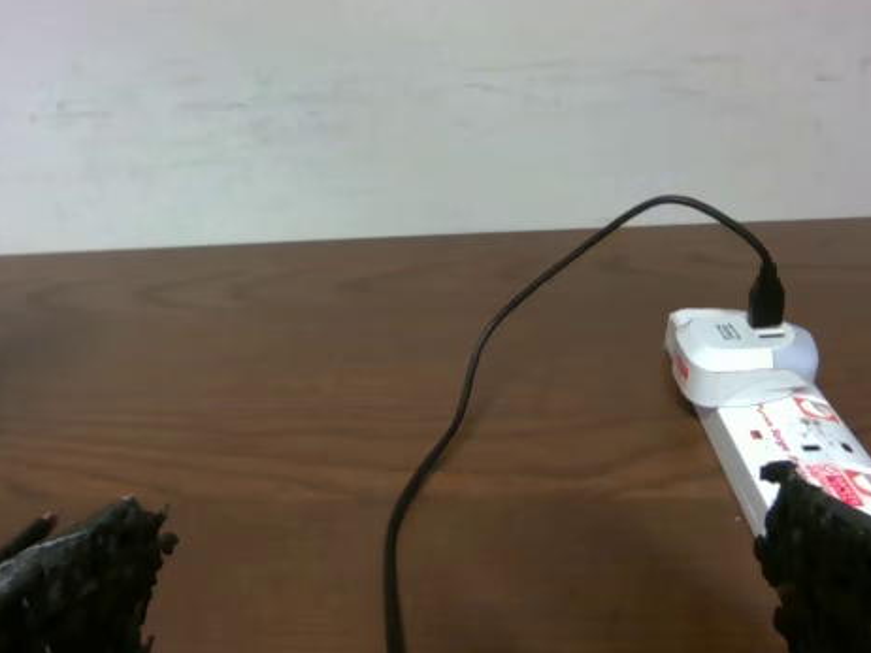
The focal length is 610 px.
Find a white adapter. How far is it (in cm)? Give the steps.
Location: (743, 368)
Edge pixels: (727, 477), (834, 412)
Span in the image = sqrt((834 - 727)^2 + (477 - 412)^2) = 125 px
Physical span: about 6.4 cm
Distance from the camera = focal length * physical span / span in the image = 610 * 6.4 / 125 = 31.2 cm
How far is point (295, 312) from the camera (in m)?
0.506
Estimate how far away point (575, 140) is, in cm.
56.1
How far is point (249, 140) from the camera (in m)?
0.581
